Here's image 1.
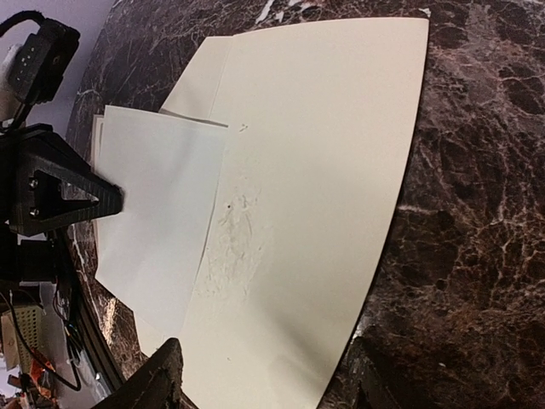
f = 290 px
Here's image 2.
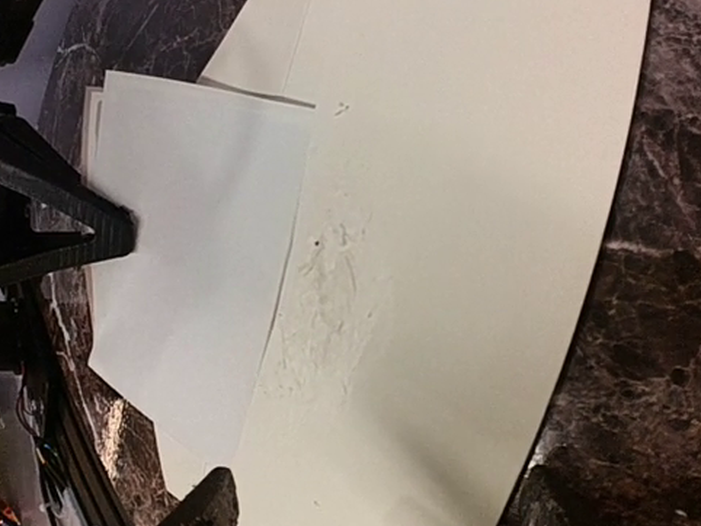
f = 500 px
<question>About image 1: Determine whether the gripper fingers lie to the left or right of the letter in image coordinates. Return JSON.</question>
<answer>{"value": "right"}</answer>
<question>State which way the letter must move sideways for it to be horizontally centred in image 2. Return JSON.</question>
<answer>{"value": "right"}</answer>
